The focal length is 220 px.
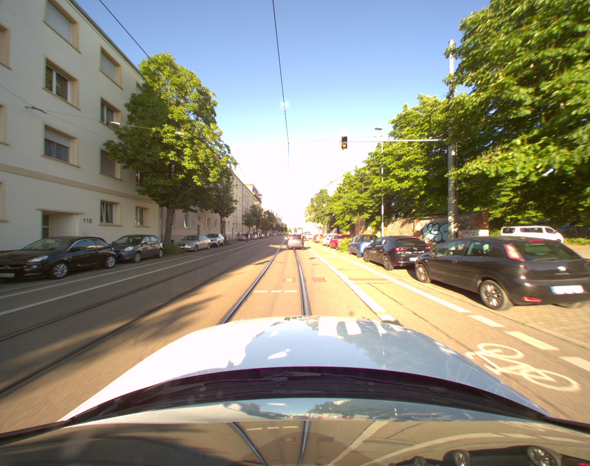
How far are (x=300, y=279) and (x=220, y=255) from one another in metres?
9.47

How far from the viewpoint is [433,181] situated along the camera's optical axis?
508 inches

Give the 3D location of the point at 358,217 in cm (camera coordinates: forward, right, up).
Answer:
(2114, 615, 145)

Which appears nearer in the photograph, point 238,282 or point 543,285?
point 543,285

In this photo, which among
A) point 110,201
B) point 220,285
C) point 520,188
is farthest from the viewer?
point 110,201

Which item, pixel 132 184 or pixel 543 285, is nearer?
pixel 543 285

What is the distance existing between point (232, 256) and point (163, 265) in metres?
4.13

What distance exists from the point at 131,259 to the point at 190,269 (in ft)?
15.1

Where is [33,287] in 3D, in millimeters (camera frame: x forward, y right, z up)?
(6879, -7906, -1626)

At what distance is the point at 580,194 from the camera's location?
638 centimetres

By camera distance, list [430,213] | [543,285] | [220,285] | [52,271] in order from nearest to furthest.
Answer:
[543,285]
[220,285]
[52,271]
[430,213]

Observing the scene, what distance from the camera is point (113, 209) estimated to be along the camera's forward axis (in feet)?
50.7

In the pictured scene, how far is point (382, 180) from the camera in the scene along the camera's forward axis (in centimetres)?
1610

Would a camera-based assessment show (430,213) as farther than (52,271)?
Yes

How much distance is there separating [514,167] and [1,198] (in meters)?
18.2

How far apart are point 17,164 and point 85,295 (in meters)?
9.06

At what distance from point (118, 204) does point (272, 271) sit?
13614 mm

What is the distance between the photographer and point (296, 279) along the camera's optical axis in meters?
7.30

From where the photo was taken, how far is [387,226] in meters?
18.2

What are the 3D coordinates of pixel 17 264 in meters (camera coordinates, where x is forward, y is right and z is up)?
(7.24, -8.84, -0.99)

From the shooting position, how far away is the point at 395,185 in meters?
13.0

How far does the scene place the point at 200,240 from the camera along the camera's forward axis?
20657 mm

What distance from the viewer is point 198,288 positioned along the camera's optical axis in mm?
6183
